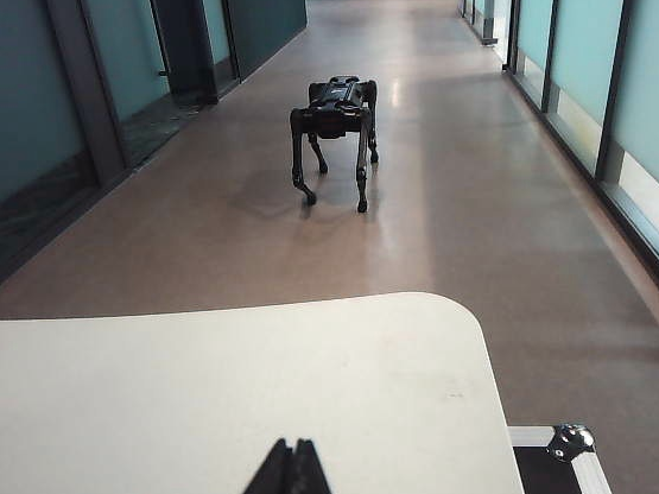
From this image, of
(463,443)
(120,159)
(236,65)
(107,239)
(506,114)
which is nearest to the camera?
(463,443)

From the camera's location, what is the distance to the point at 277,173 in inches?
113.96

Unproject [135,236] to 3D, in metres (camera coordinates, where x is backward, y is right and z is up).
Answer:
(-2.348, -0.827, 0.043)

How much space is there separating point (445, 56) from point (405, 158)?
9.318 ft

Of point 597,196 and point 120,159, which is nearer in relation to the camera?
point 597,196

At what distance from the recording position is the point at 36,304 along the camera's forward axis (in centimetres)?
191.9

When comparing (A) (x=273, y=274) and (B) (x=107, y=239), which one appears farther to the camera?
(B) (x=107, y=239)

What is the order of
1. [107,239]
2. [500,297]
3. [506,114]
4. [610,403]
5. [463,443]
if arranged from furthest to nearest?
[506,114] > [107,239] > [500,297] > [610,403] > [463,443]

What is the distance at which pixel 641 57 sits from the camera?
6.446 feet

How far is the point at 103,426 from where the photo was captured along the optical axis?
1.071 ft

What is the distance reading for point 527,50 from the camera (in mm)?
3829

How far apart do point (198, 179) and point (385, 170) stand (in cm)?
99.1

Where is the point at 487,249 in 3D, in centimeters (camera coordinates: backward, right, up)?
(-203.2, 60.0, -1.1)

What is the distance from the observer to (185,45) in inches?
156.42

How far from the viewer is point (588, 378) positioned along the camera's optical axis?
4.598ft

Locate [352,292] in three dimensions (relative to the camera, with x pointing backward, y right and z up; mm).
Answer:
(-1837, 77, -156)

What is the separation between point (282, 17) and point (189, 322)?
6.670 m

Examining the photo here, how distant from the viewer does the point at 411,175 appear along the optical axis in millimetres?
2765

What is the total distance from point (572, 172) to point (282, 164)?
1517 mm

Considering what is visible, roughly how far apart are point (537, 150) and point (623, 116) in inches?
31.95

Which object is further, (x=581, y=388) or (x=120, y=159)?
(x=120, y=159)

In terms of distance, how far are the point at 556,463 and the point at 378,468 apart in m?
0.382

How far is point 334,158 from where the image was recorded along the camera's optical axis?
3.061 metres
